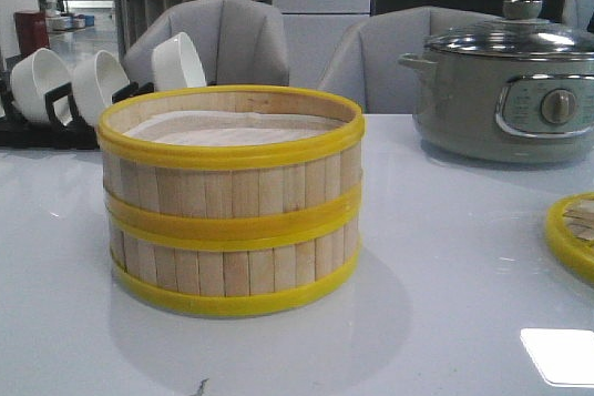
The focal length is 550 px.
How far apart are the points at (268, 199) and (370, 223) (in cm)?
20.8
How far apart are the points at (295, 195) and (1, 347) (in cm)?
22.8
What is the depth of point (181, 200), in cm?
37.2
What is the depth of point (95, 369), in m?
0.354
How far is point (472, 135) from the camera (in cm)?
67.4
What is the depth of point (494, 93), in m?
0.648
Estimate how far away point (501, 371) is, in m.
0.350
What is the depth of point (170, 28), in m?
1.577
